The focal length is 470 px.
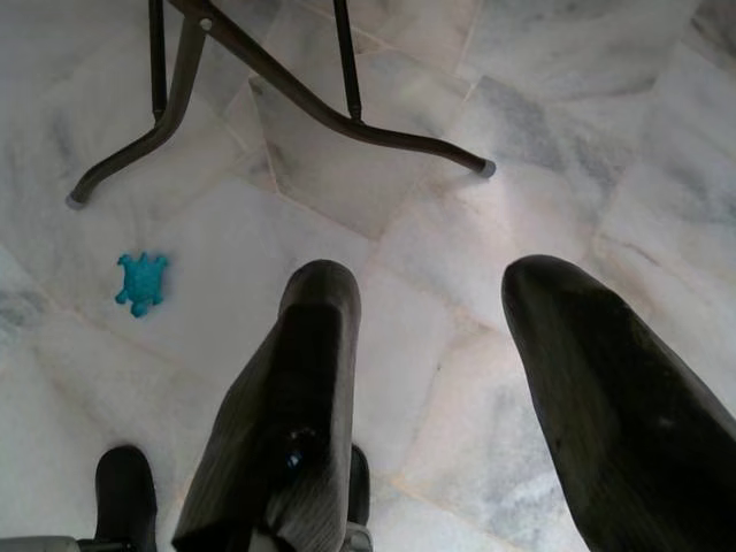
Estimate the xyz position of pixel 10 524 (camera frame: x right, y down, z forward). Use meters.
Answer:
(-0.474, 0.334, 0.613)

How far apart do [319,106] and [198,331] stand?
1.169ft

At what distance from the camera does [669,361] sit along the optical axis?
0.210 ft

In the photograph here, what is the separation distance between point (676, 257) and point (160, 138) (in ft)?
2.46

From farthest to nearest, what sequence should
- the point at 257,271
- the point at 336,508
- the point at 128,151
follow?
the point at 257,271 > the point at 128,151 > the point at 336,508

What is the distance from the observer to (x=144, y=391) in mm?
643

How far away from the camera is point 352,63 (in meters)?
0.61

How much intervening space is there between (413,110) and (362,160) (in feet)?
0.40

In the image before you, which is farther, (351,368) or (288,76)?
(288,76)

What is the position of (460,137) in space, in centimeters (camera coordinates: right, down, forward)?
(14.5, -21.5, 74.2)

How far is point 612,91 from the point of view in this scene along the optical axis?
0.78 metres

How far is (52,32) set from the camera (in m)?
0.82

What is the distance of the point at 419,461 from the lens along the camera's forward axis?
2.064 ft

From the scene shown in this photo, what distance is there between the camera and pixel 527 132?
748 millimetres

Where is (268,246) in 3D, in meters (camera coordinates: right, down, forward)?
(-0.150, -0.037, 0.688)

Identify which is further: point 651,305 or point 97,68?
point 97,68

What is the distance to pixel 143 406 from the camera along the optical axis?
0.64 m

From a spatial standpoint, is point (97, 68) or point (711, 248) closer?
point (711, 248)

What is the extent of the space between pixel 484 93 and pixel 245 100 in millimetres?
390

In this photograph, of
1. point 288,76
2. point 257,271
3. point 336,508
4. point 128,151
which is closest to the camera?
point 336,508

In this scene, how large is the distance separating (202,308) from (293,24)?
0.50 meters

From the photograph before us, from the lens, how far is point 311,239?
0.69 m

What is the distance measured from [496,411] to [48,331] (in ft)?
2.11
